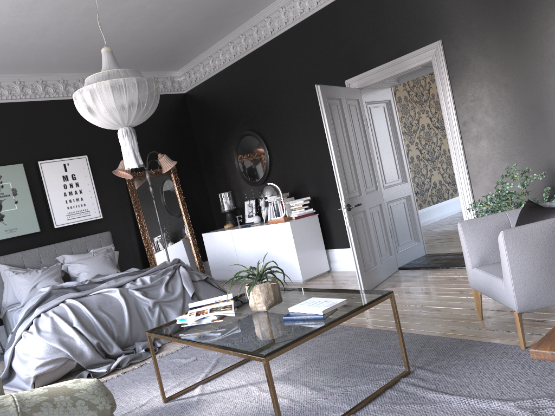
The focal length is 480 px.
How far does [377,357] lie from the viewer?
352 cm

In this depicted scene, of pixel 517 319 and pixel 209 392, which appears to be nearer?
pixel 517 319

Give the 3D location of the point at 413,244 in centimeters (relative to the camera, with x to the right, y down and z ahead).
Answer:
(185, 36, 654)

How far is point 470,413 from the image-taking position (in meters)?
2.51

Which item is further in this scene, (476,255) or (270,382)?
(476,255)

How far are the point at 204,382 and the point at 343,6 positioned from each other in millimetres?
4722

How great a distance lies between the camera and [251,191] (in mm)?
7778

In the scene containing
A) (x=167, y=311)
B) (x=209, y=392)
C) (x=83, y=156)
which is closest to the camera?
(x=209, y=392)

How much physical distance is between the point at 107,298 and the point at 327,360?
2.78 m

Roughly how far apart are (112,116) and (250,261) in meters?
3.77

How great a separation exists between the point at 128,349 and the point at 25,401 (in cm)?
397

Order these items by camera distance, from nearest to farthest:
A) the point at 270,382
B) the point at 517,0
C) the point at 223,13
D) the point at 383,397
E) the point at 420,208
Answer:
1. the point at 270,382
2. the point at 383,397
3. the point at 517,0
4. the point at 223,13
5. the point at 420,208

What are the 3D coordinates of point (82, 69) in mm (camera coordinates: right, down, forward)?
(-3101, -2366, 7649)

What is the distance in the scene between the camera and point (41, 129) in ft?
24.5

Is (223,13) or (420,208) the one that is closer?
(223,13)

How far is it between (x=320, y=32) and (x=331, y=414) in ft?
16.5

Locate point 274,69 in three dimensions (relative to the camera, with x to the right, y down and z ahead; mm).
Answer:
(-44, -2214, 7157)

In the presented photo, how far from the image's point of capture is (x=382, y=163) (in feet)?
20.8

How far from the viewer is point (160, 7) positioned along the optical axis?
6.02 meters

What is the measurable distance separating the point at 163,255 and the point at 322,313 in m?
6.01

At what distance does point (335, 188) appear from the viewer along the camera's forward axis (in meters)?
6.74

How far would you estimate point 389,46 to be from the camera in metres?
5.62

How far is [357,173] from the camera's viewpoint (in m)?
5.64
